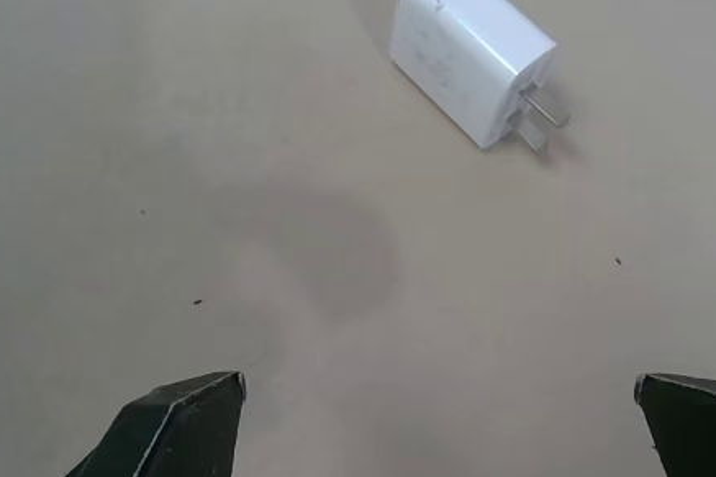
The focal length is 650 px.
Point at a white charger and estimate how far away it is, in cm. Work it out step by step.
Pixel: (471, 43)
Opposite edges: (437, 105), (522, 11)
Span in pixels = sqrt((522 - 437)^2 + (105 - 11)^2) = 127 px
True span ≈ 3.8 cm
Distance from the camera = focal length * true span / span in pixels = 650 * 3.8 / 127 = 19.4 cm
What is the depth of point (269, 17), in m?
0.219
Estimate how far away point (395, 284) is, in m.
0.196
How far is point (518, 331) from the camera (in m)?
0.196
